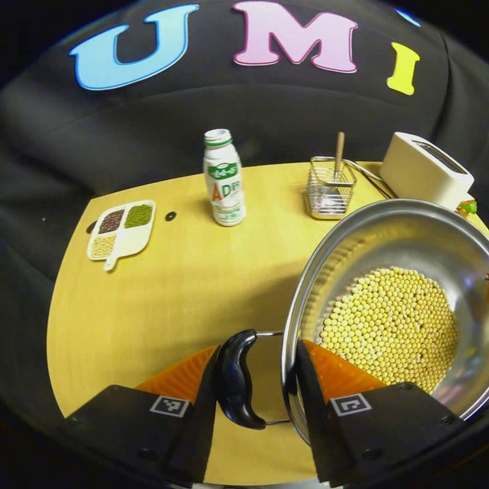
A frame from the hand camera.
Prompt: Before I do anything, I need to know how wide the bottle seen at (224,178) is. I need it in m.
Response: ~0.059 m.

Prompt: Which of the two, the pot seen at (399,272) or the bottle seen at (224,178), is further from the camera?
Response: The bottle.

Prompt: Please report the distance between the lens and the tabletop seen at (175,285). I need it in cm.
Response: ~34.7 cm.

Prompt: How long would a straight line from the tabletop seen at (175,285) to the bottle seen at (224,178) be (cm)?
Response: ~21.6 cm.

